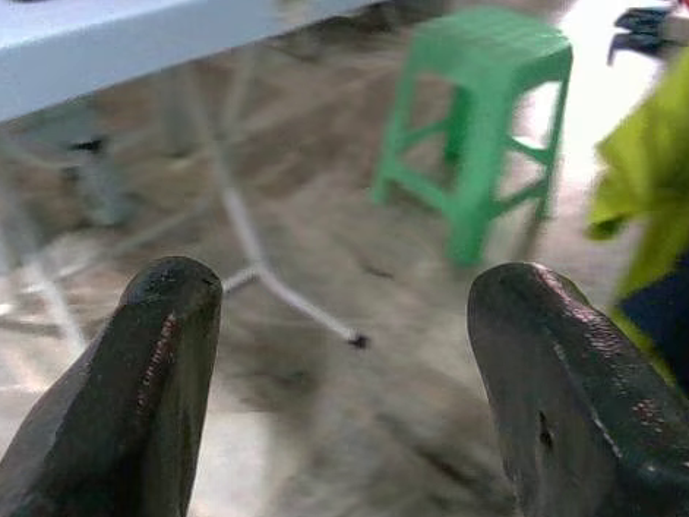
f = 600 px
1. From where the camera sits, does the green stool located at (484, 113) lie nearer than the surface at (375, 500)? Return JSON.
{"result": false}
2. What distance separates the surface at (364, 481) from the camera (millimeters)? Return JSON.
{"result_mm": 910}
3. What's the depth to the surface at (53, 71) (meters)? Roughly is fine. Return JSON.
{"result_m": 0.33}
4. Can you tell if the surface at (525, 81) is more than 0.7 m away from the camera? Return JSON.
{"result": true}
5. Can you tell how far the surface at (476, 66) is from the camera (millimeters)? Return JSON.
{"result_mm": 1056}
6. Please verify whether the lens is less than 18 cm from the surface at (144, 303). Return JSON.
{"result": true}
